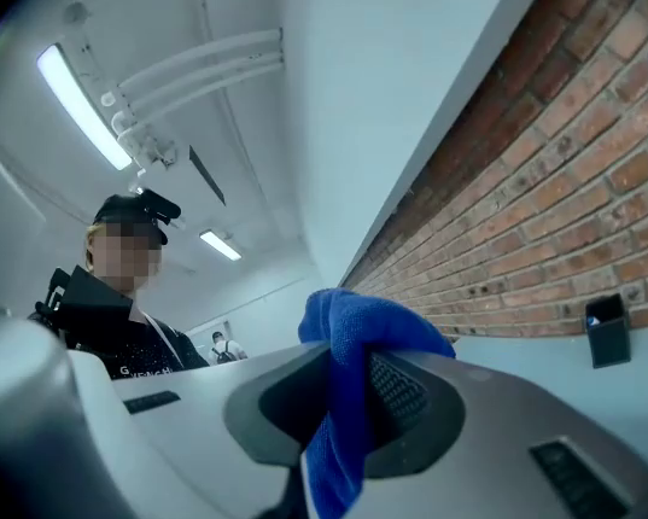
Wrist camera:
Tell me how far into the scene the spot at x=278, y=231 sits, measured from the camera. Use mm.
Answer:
Approximately 4060 millimeters.
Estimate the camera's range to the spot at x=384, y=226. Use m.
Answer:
Roughly 1.01 meters from the viewpoint.
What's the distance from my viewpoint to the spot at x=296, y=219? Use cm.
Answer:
385 centimeters.
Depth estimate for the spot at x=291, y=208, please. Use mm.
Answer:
That's 3442 millimeters.
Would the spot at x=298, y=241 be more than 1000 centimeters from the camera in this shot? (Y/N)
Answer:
N
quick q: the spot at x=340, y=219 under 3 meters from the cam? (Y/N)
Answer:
Y
